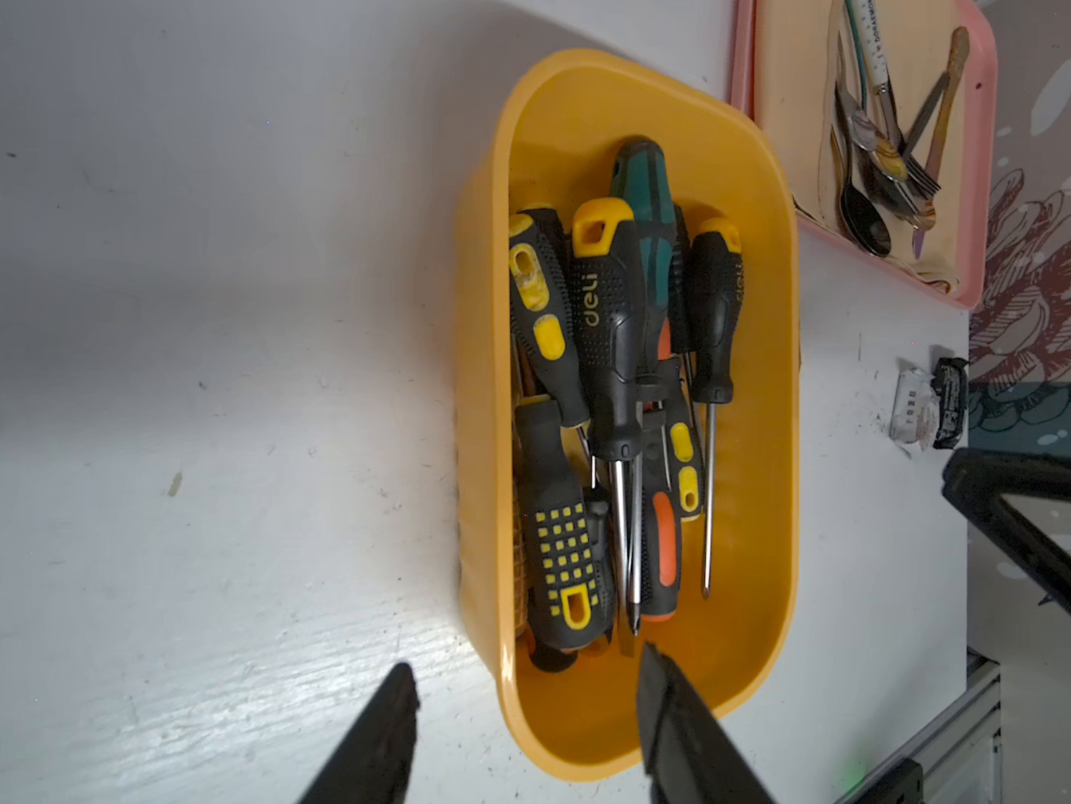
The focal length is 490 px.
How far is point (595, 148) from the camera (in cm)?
21.7
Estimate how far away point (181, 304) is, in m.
0.162
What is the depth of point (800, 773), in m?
0.356
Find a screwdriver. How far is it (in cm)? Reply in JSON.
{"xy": [608, 277], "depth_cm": 17.9}
